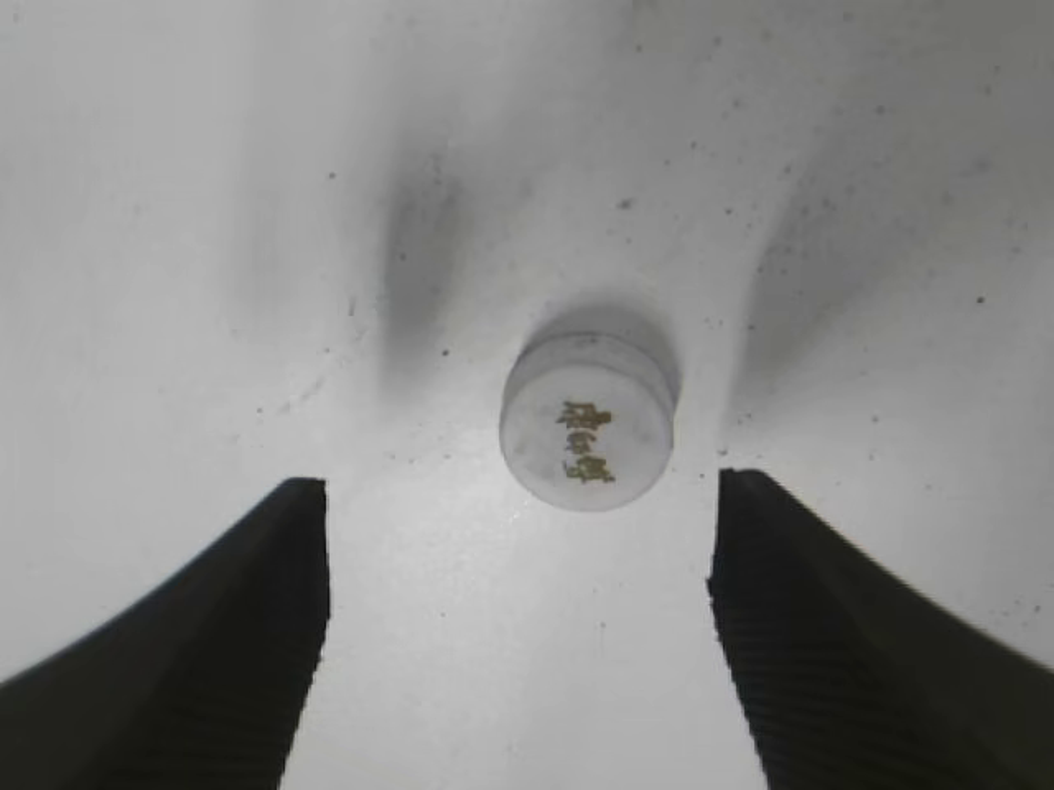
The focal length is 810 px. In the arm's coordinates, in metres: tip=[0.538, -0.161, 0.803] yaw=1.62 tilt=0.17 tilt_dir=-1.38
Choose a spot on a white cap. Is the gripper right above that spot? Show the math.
White cap: pixel (587, 415)
Spot straight below the gripper: (536, 475)
Error right in the image ≈ 0.008 m
Error up in the image ≈ 0.012 m
Image right, in the arm's axes = (cos(yaw), sin(yaw)) = (cos(1.62), sin(1.62)) = (-0.049, 0.999)
Image up, in the arm's axes = (-sin(yaw), cos(yaw)) = (-0.999, -0.049)
Move = error right × image right + error up × image up = 0.008 × (-0.049, 0.999) + 0.012 × (-0.999, -0.049) = (-0.012, 0.007) m
Goal = tip + move = (0.538, -0.161) + (-0.012, 0.007) = (0.526, -0.154) m
Length of the move = √((-0.012)² + 0.007²) = 0.014 m
Lined up (within 0.02 m)? 0.014 < 0.02, so yes
